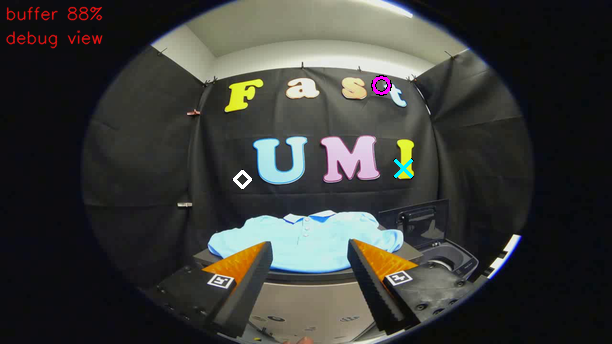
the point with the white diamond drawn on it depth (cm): 92
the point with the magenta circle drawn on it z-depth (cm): 97
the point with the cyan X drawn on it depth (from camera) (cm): 93
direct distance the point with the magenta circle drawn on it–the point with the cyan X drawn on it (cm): 81
